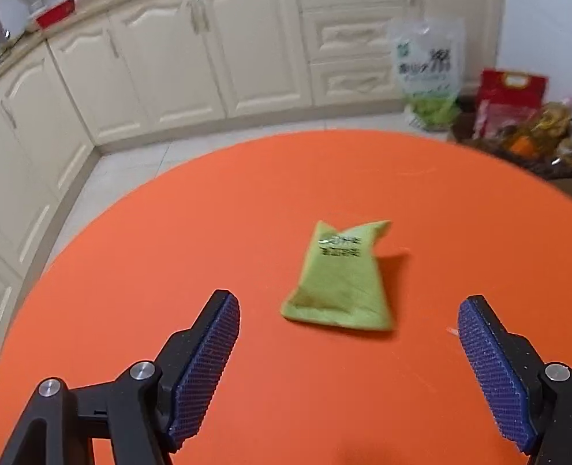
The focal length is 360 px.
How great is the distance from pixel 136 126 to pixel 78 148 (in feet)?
1.127

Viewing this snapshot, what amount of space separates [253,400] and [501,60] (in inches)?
64.21

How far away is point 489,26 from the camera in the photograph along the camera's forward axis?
3.940ft

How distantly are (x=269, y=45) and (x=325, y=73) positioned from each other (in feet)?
0.921

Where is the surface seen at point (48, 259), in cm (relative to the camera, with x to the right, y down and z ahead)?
(-112.5, 14.5, 147.2)

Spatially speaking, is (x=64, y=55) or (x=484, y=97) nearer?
(x=484, y=97)

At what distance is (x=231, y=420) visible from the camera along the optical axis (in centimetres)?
21.0

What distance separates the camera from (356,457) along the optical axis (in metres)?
0.182

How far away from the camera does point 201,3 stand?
4.326 ft

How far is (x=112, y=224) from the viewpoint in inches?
13.80

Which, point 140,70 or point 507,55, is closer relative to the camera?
point 507,55

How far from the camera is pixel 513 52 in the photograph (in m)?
1.143

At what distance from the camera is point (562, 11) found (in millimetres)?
738

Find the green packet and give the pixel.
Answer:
[343,281]

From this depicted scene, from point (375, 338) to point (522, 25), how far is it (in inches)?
54.92

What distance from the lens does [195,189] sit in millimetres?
360

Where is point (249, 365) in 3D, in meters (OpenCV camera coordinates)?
(-0.026, 0.087, 0.233)

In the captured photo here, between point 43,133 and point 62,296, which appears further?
point 43,133
